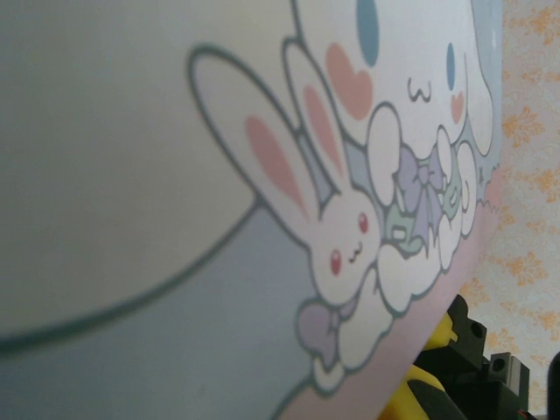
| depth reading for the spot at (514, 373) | 131 mm. |
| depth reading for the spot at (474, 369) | 130 mm. |
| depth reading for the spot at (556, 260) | 517 mm. |
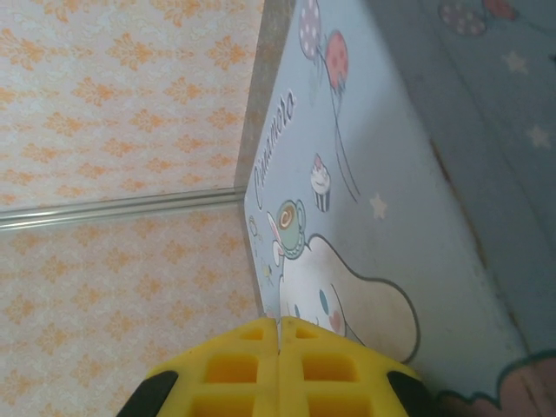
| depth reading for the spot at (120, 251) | 756 mm. |
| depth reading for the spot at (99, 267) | 734 mm. |
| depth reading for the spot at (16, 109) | 477 mm. |
